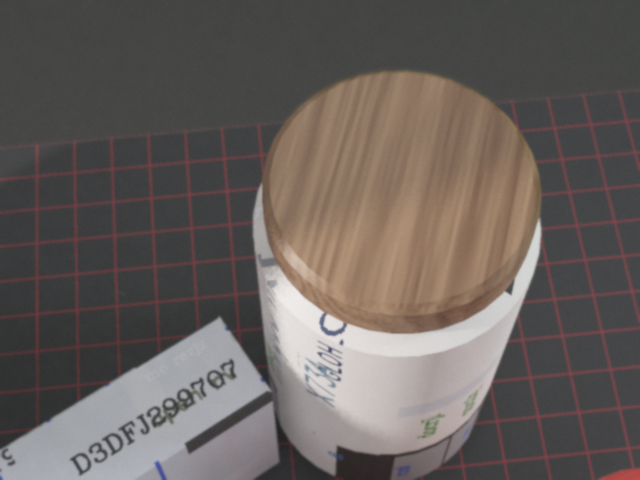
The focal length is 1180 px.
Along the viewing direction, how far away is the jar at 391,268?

10.4 inches

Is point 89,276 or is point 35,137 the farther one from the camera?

point 35,137

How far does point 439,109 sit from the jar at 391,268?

1.7 inches

